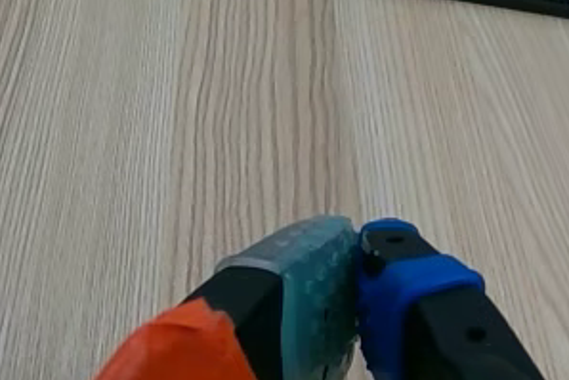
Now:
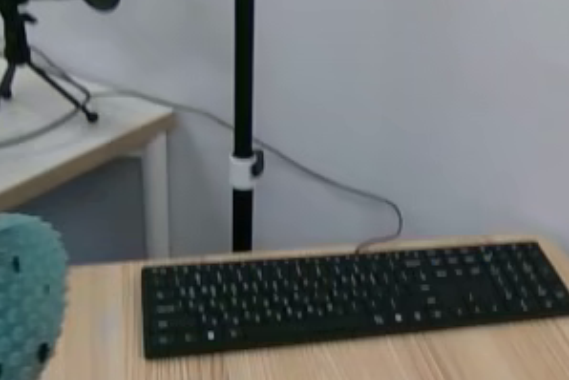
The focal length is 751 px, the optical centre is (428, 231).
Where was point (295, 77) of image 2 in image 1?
out of view
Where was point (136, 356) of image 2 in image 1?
out of view
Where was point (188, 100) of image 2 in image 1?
out of view
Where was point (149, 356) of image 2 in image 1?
out of view
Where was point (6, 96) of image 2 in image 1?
out of view
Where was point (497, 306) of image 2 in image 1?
out of view
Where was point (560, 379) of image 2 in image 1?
out of view
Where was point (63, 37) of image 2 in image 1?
out of view
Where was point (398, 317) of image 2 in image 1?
out of view
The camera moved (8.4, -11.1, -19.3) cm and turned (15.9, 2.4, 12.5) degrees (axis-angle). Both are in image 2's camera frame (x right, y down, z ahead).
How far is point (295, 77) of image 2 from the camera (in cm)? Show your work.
Match in image 1: out of view, so can't triangulate
Estimated depth ≈ 92.3 cm
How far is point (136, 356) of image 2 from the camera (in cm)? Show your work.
Match in image 1: out of view, so can't triangulate
Estimated depth ≈ 62.8 cm
